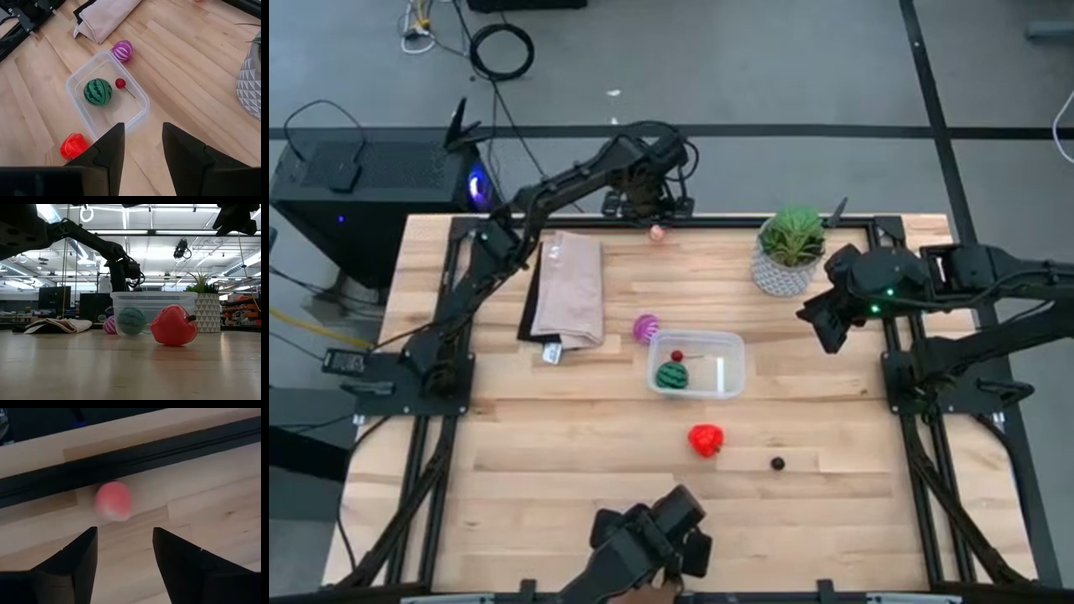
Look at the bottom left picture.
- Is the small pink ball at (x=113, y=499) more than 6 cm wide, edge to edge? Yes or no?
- no
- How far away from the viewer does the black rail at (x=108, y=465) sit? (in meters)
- 0.131 m
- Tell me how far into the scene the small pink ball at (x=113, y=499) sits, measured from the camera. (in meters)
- 0.124 m
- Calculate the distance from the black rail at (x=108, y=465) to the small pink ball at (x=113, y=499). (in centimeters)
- 2.7 cm
